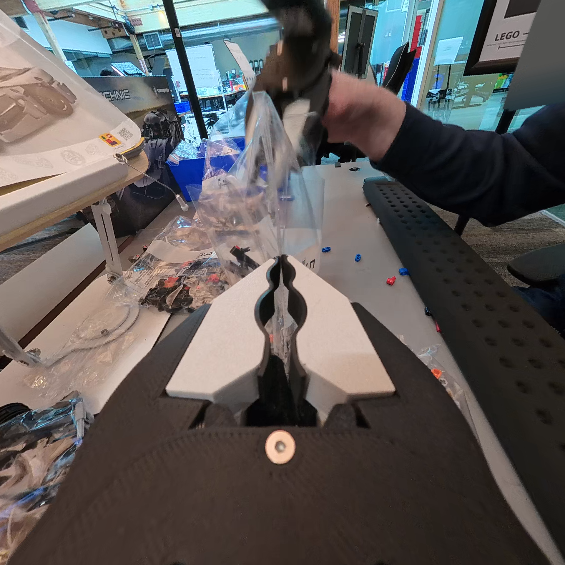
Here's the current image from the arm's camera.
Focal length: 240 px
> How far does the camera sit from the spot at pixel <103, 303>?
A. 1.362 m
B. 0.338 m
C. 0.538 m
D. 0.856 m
B
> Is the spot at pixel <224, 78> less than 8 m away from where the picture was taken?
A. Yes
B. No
A
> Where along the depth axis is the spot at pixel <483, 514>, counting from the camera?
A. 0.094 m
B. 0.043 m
B
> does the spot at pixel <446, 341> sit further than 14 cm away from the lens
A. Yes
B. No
A
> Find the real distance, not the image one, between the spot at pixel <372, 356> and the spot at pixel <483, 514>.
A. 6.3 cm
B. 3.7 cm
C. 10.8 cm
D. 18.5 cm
B
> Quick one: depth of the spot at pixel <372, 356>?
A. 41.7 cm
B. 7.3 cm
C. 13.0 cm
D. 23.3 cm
B
